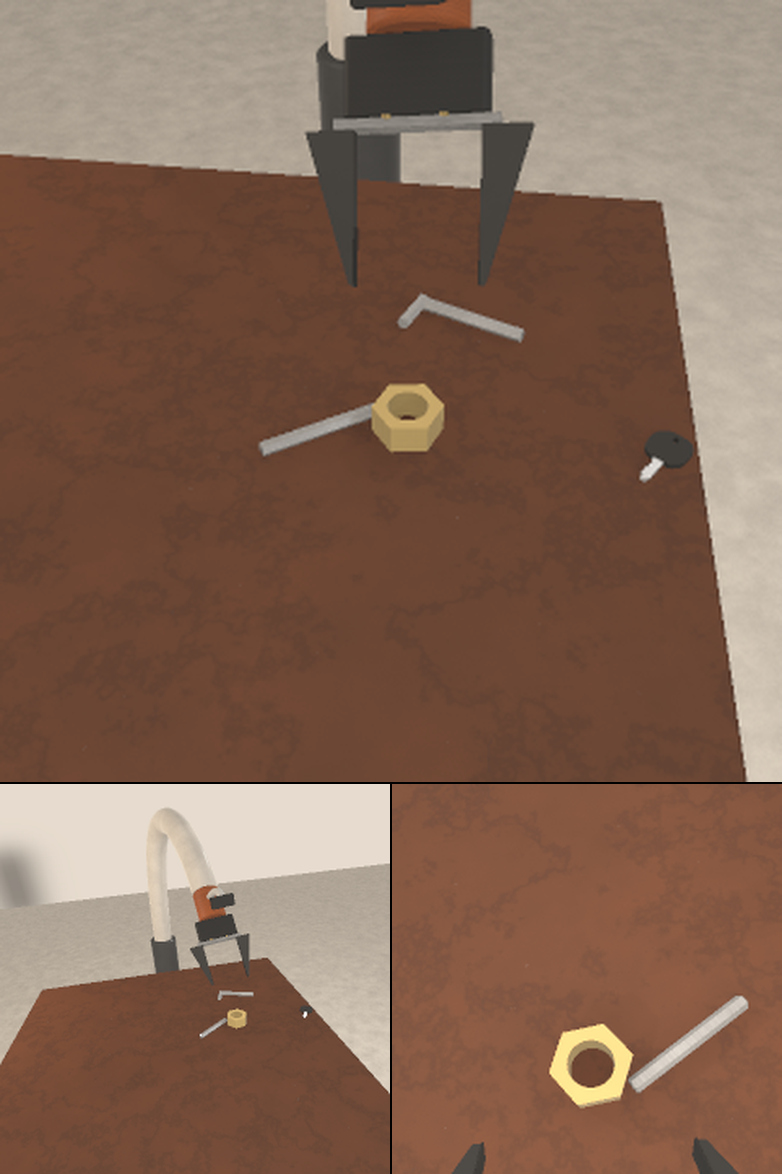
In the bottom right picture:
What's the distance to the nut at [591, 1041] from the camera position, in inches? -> 9.0 in from the camera.
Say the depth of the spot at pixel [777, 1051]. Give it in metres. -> Looks like 0.237 m.
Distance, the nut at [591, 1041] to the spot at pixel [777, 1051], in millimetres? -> Around 101 mm.
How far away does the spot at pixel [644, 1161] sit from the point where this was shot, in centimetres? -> Roughly 22.0 cm.
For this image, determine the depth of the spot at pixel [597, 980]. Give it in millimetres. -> About 258 mm.
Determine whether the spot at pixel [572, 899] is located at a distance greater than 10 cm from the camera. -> yes
